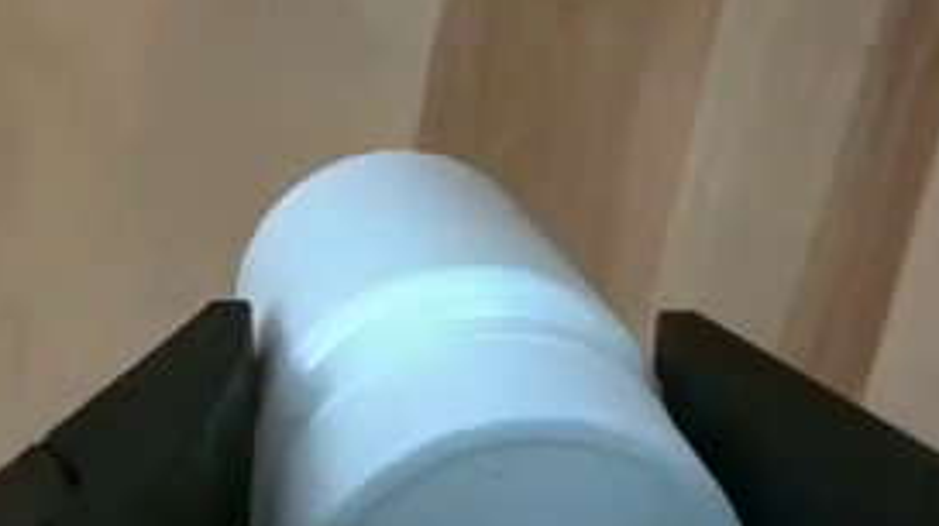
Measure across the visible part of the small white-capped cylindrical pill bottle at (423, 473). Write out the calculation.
Actual size ≈ 3.4 cm
Opposite edges: (256, 483), (699, 459)
Size in pixels = √((699 - 256)² + (483 - 459)²) = 444 px
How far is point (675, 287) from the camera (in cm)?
18.4
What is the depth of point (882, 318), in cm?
19.1
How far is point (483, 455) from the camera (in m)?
0.076
